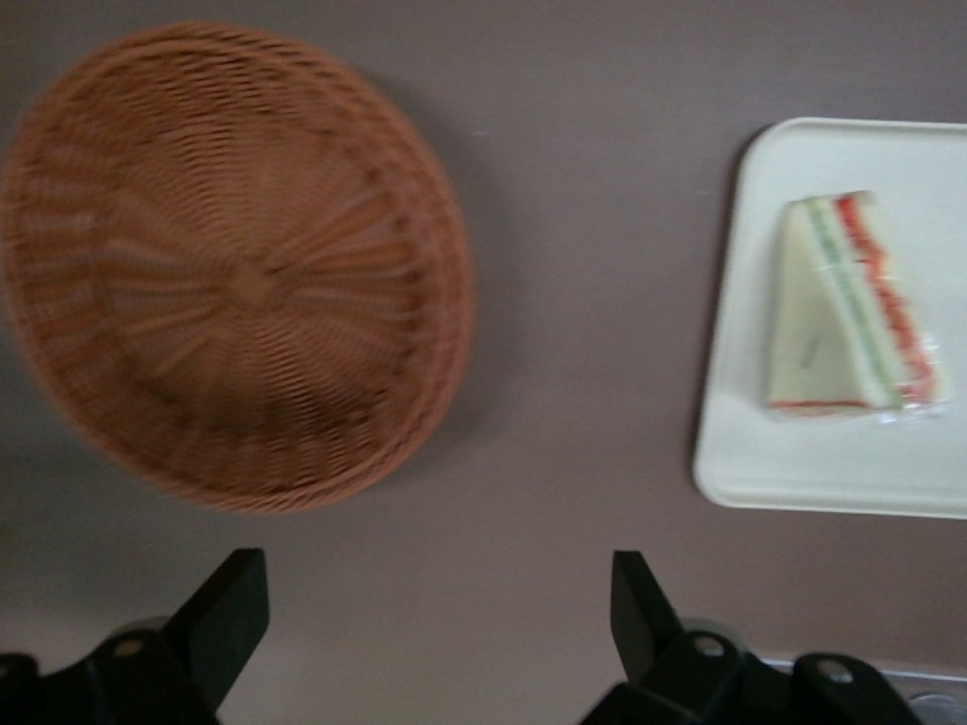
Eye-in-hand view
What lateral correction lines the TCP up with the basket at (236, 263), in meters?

Maybe 0.153 meters left.

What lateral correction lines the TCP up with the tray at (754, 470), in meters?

Maybe 0.210 meters right.

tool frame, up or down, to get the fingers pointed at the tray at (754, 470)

It's down.

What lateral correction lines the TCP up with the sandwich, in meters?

Maybe 0.233 meters right.

